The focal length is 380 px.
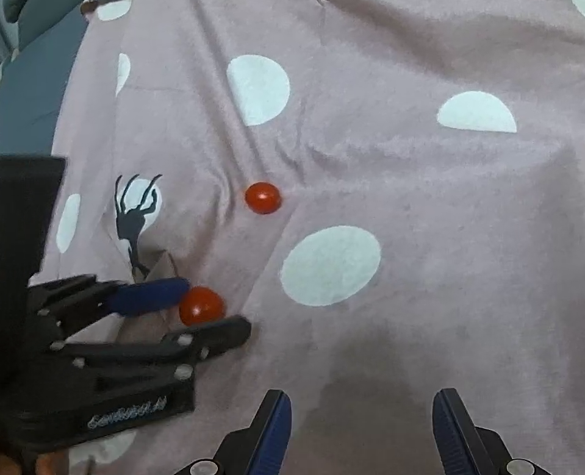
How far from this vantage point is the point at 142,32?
0.358 metres

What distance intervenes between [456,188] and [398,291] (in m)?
0.097

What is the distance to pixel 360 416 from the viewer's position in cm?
16.1

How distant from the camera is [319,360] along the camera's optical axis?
0.639ft

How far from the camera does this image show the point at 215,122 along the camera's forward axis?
33.5cm

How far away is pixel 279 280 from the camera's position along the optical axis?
0.832 feet

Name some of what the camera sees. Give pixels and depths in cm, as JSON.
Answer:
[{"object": "pink cloth", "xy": [428, 66], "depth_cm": 29.8}]

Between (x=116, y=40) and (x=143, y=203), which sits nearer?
(x=143, y=203)

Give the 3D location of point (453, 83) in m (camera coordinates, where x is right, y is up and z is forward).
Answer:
(0.135, 0.144, 0.296)

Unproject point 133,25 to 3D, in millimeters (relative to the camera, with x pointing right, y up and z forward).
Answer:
(-194, 251, 362)

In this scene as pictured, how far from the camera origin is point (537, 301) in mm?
163

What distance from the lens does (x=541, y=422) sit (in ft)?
0.391

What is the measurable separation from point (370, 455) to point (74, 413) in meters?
0.126

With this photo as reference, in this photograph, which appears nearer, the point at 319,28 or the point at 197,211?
the point at 197,211

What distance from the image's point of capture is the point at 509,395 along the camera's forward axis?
0.137 meters

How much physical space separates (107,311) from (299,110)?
0.728ft
